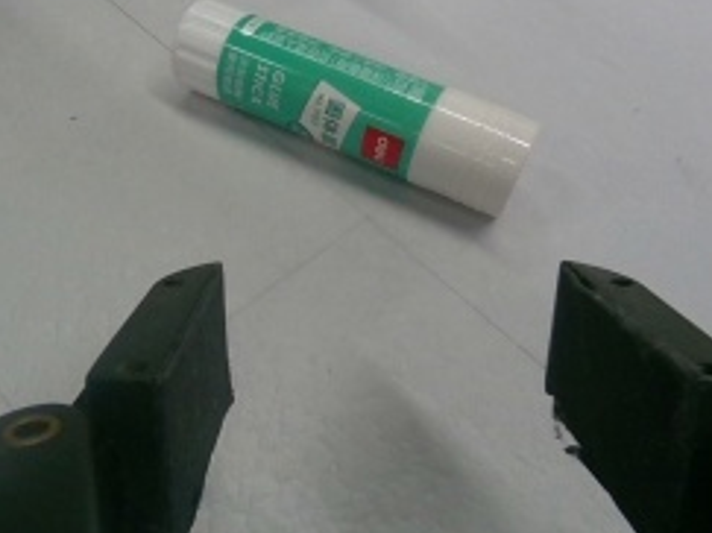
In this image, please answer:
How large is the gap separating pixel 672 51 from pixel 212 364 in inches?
8.08

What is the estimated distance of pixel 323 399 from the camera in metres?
0.137

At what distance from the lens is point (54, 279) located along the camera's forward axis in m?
0.145

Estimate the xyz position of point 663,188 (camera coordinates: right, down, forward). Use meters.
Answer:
(0.088, -0.022, 0.185)

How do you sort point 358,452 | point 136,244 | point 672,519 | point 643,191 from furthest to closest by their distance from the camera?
point 643,191
point 136,244
point 358,452
point 672,519

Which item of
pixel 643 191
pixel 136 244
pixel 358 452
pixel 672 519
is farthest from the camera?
pixel 643 191

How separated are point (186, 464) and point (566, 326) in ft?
0.180

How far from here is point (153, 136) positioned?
6.83 inches

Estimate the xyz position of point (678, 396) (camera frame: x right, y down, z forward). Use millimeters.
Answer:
(34, 14, 69)

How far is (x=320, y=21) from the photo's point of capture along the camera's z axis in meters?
0.211

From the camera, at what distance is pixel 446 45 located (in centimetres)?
21.1

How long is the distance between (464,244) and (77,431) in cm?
11.8

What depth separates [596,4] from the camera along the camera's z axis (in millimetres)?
234

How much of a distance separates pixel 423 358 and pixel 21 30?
0.517 ft

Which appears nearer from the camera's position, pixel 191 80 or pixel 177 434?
pixel 177 434

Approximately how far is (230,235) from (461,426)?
0.071 meters

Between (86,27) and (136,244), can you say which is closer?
(136,244)

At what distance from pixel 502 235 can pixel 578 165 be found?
3.8 cm

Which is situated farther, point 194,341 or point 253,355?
point 253,355

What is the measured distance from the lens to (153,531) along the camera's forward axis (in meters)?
0.071

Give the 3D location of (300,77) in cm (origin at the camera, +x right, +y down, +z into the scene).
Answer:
(-1.4, -4.7, 16.0)

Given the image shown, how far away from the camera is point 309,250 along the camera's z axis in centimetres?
15.8

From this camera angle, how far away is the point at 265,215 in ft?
0.534
